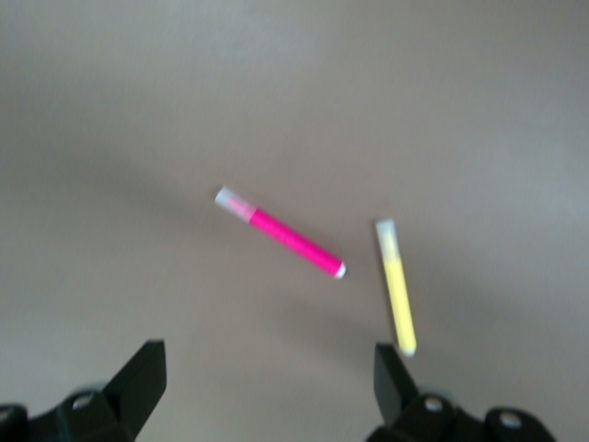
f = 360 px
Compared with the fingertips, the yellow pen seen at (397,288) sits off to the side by 10.3 cm to the right.
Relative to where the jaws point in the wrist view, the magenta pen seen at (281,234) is 3.1 cm up.
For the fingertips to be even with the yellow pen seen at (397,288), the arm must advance 15.6 cm.
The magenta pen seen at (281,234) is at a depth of 31.7 cm.
